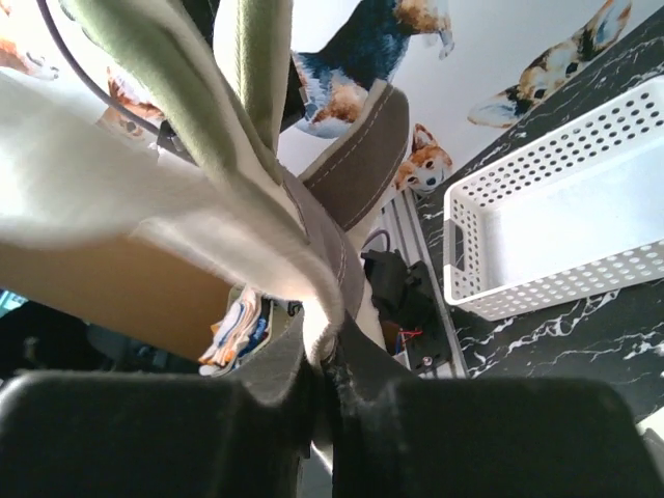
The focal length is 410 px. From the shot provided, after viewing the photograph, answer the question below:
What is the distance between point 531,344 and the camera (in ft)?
1.64

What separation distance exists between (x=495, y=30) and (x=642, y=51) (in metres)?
0.21

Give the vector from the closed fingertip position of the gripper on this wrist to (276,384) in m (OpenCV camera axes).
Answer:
(-0.007, 0.004, -0.077)

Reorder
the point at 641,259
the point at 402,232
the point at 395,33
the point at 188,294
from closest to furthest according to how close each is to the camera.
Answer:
the point at 641,259 → the point at 395,33 → the point at 402,232 → the point at 188,294

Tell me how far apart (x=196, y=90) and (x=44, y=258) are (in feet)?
4.16

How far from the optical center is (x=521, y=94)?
2.450 feet

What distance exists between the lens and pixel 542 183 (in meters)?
0.59

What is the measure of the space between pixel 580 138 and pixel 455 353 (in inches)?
13.04

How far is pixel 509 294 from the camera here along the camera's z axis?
0.48 meters

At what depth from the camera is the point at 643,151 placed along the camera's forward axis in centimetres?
50.6

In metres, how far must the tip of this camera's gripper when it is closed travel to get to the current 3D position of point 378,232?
0.73

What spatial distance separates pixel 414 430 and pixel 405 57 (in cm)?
75.3

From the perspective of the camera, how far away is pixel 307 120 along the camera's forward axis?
0.76 metres

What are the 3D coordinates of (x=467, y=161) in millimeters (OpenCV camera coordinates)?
(279, -191, 841)

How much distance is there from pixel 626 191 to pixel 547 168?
102 mm

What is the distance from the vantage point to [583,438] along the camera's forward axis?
3.0 centimetres

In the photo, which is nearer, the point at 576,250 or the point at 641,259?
the point at 641,259

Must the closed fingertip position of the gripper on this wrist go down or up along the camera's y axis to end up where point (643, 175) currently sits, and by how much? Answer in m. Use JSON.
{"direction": "up", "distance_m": 0.114}

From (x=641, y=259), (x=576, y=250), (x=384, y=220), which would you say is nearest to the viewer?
(x=641, y=259)

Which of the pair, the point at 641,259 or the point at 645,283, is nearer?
the point at 641,259

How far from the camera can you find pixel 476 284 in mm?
570

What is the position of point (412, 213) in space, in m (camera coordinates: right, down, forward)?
(0.160, -0.081, 0.821)

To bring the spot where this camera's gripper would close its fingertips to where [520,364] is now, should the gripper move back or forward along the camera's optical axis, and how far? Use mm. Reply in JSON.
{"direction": "forward", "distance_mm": 349}

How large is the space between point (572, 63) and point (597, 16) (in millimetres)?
75

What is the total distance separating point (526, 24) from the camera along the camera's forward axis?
66.3cm

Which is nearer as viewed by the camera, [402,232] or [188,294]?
[402,232]

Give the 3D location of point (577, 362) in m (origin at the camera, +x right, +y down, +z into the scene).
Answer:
(0.273, 0.122, 0.450)
